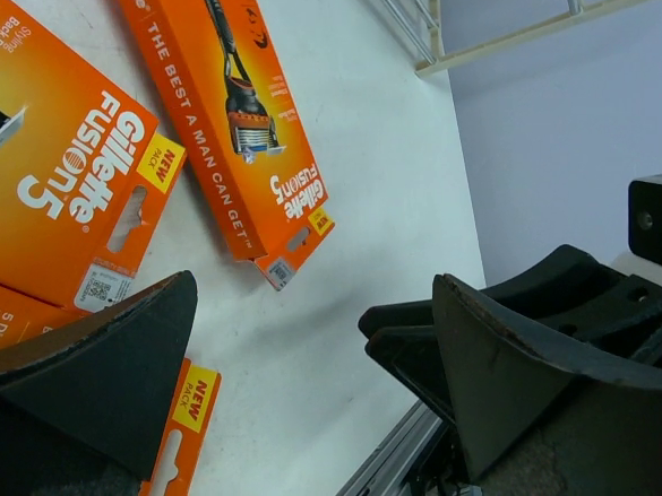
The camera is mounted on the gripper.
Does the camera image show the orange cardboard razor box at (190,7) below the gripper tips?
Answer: no
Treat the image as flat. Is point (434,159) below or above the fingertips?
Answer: above
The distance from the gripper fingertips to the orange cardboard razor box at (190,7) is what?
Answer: 7.0 inches
